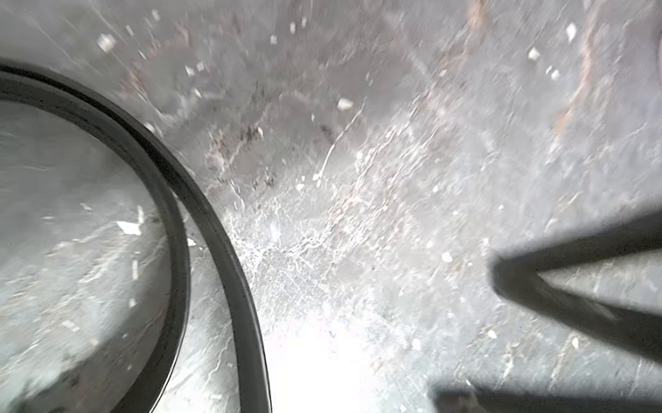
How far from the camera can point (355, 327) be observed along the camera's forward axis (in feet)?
0.76

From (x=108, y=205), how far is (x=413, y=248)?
0.534 ft

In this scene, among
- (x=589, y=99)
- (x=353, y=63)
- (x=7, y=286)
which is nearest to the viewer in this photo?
(x=7, y=286)

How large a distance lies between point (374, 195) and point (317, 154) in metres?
0.04

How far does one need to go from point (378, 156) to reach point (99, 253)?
0.15 m

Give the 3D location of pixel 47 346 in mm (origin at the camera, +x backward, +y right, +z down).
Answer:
(-157, -112, 52)

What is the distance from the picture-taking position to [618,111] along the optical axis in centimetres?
36.4

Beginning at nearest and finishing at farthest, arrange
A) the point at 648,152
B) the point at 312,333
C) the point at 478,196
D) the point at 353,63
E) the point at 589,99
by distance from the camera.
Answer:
1. the point at 312,333
2. the point at 353,63
3. the point at 478,196
4. the point at 589,99
5. the point at 648,152

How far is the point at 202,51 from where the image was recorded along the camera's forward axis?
0.20 meters

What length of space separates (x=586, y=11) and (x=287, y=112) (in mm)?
264

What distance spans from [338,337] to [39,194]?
15.2 cm

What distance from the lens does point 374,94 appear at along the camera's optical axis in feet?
0.81

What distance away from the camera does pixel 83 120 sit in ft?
0.54

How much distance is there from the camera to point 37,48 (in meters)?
0.16

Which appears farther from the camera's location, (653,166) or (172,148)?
(653,166)

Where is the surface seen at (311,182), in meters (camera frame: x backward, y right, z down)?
(-0.223, -0.011, -0.012)

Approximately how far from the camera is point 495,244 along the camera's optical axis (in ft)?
0.94

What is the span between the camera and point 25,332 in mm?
153

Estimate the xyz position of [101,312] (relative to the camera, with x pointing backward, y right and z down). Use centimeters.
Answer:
(-16.8, -9.5, 4.1)

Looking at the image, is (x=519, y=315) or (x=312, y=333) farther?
(x=519, y=315)

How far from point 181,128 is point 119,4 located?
5.7 centimetres

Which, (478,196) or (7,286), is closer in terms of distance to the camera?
(7,286)

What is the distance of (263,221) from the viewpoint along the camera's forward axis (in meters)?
0.21
